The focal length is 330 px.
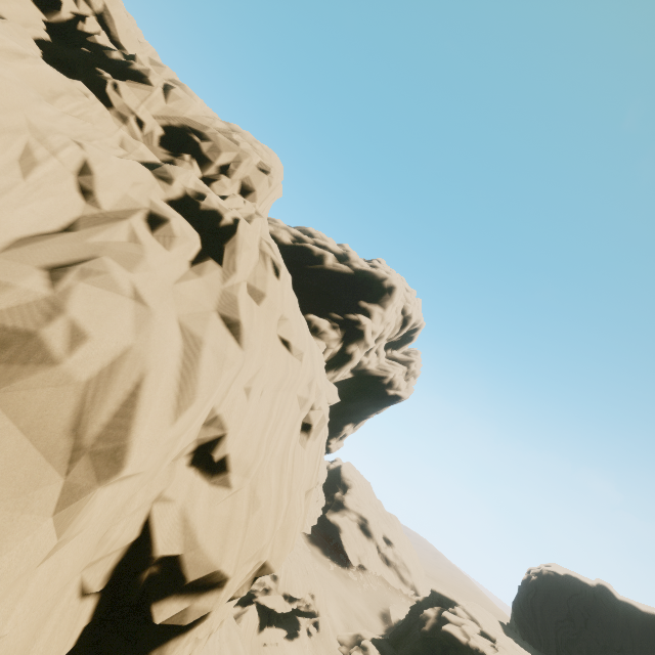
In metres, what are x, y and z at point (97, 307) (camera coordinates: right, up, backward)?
(-4.81, 0.42, -6.86)

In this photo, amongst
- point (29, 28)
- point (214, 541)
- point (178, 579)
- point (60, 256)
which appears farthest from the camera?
point (29, 28)

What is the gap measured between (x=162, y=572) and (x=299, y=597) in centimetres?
5010

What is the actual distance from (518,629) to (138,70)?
84.3 metres

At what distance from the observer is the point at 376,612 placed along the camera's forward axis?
72750 mm

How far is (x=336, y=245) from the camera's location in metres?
35.6

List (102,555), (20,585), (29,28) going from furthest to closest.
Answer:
(29,28) > (102,555) > (20,585)

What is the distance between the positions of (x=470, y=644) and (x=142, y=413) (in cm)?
4877

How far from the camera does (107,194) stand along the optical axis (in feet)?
31.1

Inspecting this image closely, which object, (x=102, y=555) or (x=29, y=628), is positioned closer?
(x=29, y=628)

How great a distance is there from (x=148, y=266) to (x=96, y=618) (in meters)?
8.08

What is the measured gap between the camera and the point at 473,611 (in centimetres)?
4259

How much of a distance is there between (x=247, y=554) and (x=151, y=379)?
6302 mm

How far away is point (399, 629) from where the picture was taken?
48.3 meters

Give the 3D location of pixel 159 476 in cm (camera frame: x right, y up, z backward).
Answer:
(-388, -343, -754)

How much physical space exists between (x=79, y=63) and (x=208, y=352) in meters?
19.1

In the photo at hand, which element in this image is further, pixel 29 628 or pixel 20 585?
pixel 29 628

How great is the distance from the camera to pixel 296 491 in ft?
42.3

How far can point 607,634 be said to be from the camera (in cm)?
4288

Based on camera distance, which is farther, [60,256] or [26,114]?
[26,114]

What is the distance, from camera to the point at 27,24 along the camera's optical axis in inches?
593

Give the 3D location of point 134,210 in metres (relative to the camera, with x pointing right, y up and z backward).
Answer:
(-5.87, 3.56, -9.96)

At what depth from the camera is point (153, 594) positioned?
772cm
